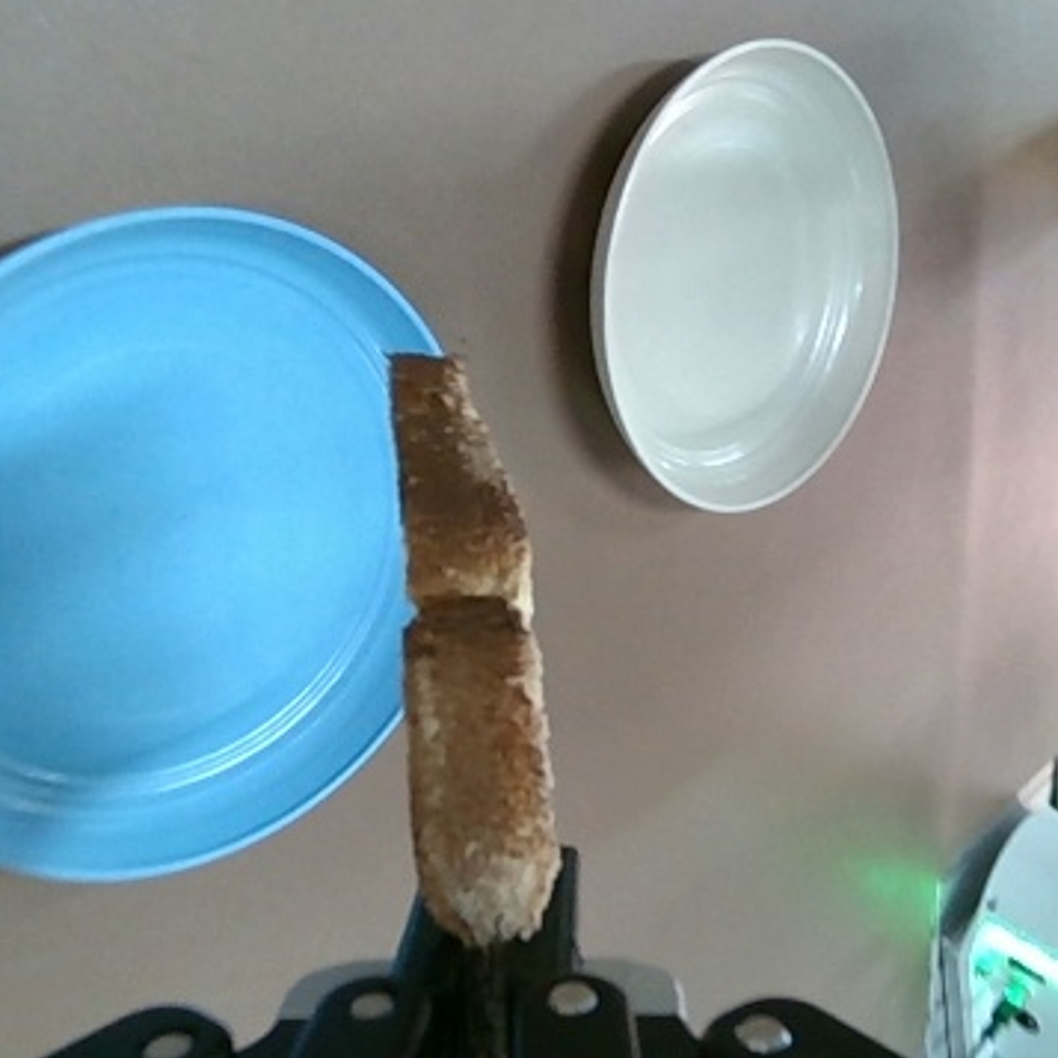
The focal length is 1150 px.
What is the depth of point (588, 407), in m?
0.477
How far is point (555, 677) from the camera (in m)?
0.500
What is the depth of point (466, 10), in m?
0.394
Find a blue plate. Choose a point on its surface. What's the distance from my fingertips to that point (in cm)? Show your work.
Where the fingertips would meet: pixel (503, 915), depth ≈ 16.4 cm
Blue plate: pixel (108, 603), depth ≈ 34.1 cm
Forward = object depth - fingertip depth = 34.1 - 16.4 = 17.7 cm
Right of the fingertips ≈ -12.9 cm
Down from the fingertips ≈ -2.6 cm
Total distance = sqrt(forward^2 + right^2 + down^2) = sqrt(17.7^2 + (-12.9)^2 + (-2.6)^2) = 22.1 cm
